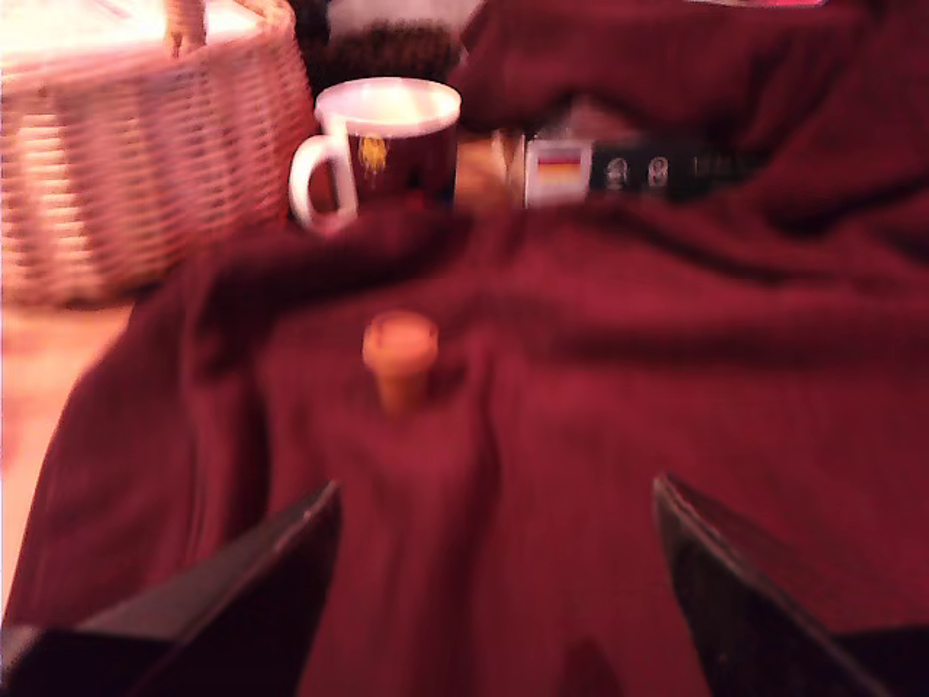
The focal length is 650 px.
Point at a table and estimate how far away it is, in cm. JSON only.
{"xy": [611, 379], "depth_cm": 29.9}
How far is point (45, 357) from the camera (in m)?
0.31
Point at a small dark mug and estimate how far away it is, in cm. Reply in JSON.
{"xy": [381, 145], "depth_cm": 35.1}
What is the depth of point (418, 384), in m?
0.27
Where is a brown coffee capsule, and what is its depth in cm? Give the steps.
Pixel: (397, 357)
Endpoints: (365, 364), (434, 364)
Apparent size = 434 − 365 = 69 px
Physical size ≈ 2.8 cm
Distance = focal length × physical size ÷ apparent size = 650 × 2.8 ÷ 69 = 26.4 cm
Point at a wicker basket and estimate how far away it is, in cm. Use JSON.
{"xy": [140, 161], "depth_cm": 31.1}
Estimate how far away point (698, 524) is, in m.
0.10
